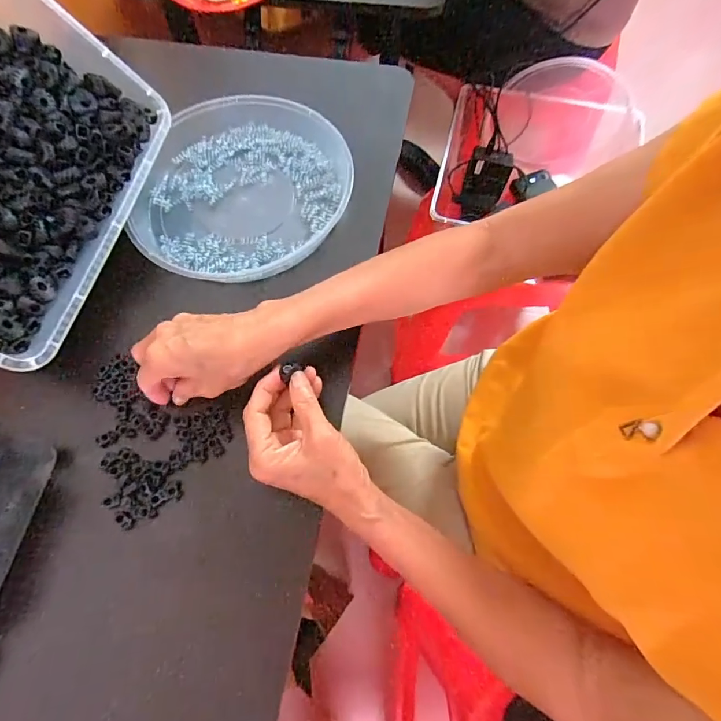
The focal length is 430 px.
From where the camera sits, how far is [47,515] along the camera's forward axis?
37.9 centimetres

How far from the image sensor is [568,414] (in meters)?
0.292

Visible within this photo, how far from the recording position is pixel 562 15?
764mm

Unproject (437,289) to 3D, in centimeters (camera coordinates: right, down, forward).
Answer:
(6.5, -6.1, 36.8)

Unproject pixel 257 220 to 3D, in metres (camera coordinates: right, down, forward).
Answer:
(-0.110, -0.149, 0.449)

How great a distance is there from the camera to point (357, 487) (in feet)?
1.006

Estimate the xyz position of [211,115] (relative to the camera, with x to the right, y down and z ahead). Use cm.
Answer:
(-17.0, -27.9, 47.3)

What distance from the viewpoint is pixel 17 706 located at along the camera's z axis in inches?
13.03

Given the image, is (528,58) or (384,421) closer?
(384,421)

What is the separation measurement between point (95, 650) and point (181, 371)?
0.263 meters

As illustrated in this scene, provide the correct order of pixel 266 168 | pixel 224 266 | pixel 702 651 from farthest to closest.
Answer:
pixel 266 168 > pixel 224 266 > pixel 702 651

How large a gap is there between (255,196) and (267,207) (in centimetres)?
2.3

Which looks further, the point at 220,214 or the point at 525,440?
the point at 220,214

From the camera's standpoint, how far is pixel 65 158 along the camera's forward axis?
37.1 cm

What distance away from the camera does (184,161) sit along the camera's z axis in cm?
47.7

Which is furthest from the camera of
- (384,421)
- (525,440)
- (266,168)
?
(384,421)

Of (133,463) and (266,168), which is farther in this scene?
(266,168)

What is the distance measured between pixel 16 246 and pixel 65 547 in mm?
266

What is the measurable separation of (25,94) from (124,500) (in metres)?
0.358

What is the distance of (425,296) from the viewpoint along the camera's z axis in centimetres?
36.9

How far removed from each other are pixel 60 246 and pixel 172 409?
6.92 inches

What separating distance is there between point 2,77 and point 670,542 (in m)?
0.580

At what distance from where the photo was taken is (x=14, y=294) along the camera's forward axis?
343 millimetres
